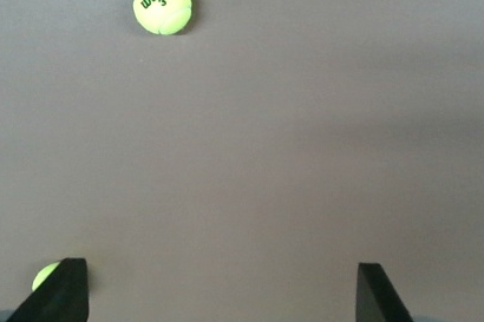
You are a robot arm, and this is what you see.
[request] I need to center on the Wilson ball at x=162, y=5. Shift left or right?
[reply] The Wilson ball at x=162, y=5? left.
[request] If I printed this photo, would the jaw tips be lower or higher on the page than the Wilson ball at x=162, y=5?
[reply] In the photo, the jaw tips appear lower than the Wilson ball at x=162, y=5.
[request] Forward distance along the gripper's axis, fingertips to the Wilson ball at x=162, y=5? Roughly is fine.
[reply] Approximately 15 in.
